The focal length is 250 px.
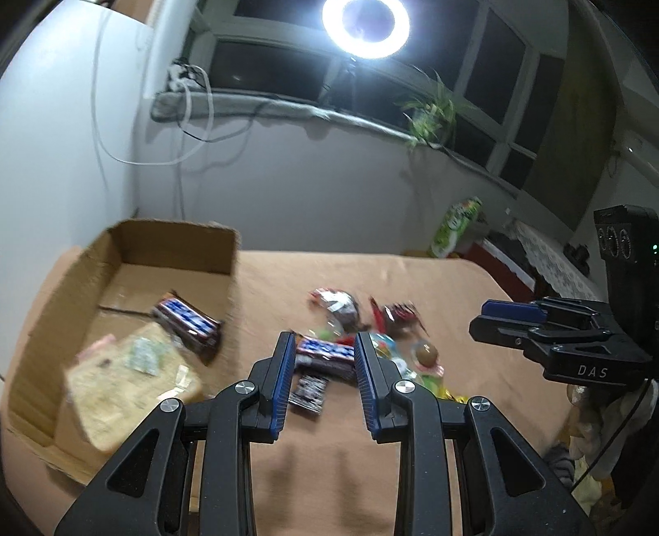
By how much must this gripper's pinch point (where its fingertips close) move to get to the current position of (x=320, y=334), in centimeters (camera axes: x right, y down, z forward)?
(-0.4, 2.8, 13.1)

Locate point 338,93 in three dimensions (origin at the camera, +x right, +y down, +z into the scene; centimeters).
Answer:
(4.0, -53.1, 61.1)

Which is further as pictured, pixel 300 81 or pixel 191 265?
pixel 300 81

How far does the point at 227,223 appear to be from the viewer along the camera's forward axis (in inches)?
27.73

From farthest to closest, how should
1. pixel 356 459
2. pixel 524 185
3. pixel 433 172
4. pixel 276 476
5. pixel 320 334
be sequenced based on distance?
1. pixel 524 185
2. pixel 433 172
3. pixel 320 334
4. pixel 356 459
5. pixel 276 476

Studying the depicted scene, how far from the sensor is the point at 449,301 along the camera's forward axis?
37.5 centimetres

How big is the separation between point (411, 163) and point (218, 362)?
79.9 centimetres

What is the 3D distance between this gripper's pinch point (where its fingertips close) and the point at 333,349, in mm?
105

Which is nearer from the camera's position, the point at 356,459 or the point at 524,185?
the point at 356,459

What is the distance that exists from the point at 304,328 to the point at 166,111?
0.608 m

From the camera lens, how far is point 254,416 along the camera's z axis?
6.8 cm

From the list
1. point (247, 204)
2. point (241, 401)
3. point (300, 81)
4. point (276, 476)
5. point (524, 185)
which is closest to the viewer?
point (241, 401)

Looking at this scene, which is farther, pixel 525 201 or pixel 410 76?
pixel 410 76

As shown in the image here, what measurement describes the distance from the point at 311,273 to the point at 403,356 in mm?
158

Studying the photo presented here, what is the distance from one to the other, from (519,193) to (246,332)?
1339 millimetres

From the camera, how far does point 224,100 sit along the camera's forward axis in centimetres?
47.9

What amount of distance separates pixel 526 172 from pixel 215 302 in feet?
7.906

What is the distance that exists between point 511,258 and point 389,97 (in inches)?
44.25

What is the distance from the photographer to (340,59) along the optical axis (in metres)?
1.015

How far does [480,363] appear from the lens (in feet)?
0.922

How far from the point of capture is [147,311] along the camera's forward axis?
21.0 cm

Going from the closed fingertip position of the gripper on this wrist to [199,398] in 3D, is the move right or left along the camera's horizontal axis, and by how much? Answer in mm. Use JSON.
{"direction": "left", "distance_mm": 86}

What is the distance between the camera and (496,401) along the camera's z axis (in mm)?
233

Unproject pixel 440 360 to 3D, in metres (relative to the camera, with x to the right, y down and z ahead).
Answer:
(0.140, 0.105, 0.272)

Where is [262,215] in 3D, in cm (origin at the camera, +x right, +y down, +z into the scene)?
(-18.3, -17.4, 72.3)

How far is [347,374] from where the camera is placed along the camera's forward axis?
219 mm

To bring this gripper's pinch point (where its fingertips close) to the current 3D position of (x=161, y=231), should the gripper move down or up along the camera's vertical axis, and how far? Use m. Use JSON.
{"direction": "up", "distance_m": 0.082}
